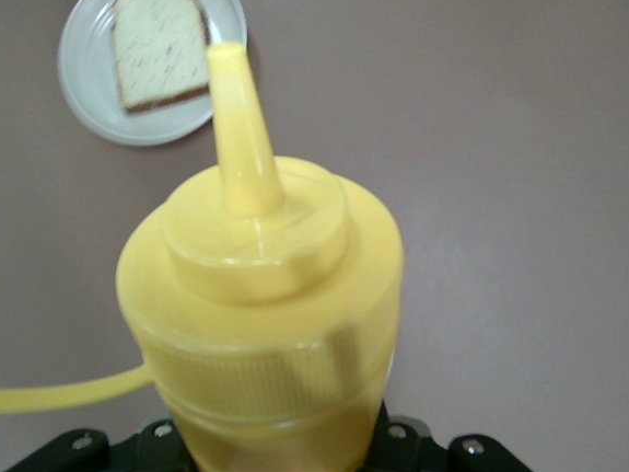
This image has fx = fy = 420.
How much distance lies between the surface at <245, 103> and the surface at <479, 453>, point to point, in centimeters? 9.7
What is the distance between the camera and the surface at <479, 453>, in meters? 0.102
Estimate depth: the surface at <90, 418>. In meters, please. 0.423
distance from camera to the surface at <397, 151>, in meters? 0.412
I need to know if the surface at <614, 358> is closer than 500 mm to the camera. yes
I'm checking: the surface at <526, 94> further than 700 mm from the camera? no
